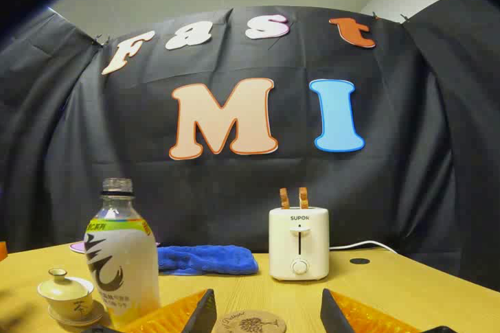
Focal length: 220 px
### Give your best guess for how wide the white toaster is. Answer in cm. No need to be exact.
Around 15 centimeters across.

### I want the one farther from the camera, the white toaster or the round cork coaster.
It would be the white toaster.

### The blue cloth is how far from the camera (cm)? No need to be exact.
57 centimeters from the camera.

